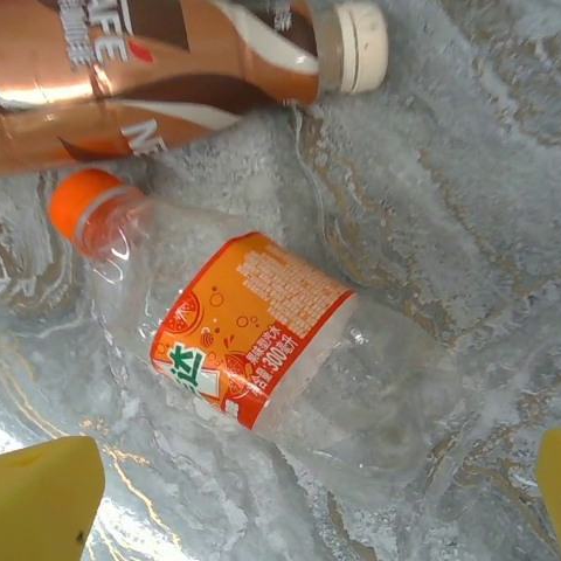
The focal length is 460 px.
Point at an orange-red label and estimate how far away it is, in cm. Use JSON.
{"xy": [239, 326], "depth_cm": 13.5}
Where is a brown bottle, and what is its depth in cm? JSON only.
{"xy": [52, 82], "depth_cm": 14.1}
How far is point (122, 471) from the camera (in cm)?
18.3
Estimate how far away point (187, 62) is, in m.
0.150
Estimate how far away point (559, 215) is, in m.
0.189
